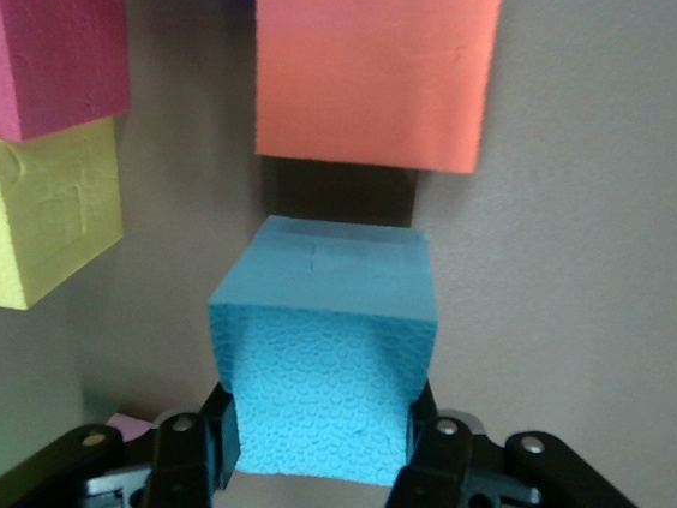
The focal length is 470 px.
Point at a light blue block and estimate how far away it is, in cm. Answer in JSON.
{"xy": [322, 312], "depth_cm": 12.0}
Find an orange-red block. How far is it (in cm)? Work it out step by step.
Pixel: (378, 22)
Endpoints: (258, 52), (491, 52)
Apparent span = 491 - 258 = 233 px
Real span ~ 5.9 cm
Depth = focal length * real span / apparent span = 470 * 5.9 / 233 = 11.9 cm
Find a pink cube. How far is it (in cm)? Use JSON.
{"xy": [47, 21], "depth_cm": 14.0}
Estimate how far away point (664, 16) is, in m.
0.157
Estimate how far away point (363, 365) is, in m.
0.124
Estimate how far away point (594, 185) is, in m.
0.182
